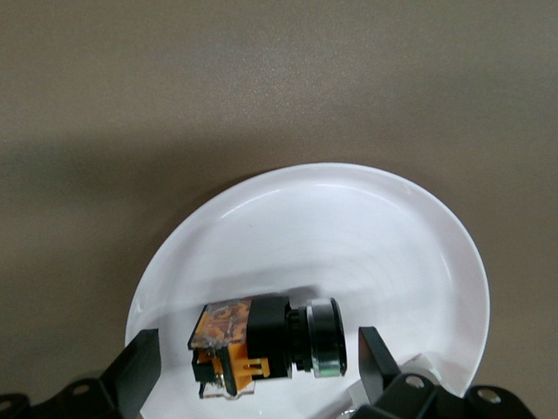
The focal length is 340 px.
Q1. Is a small rightward camera yaw a good way to centre the pink plate at <410, 235>?
A1. Yes

Q2. If the image were mistakenly rotated 180 degrees, which side of centre would the pink plate at <410, 235> land on, left or right?
A2. Left

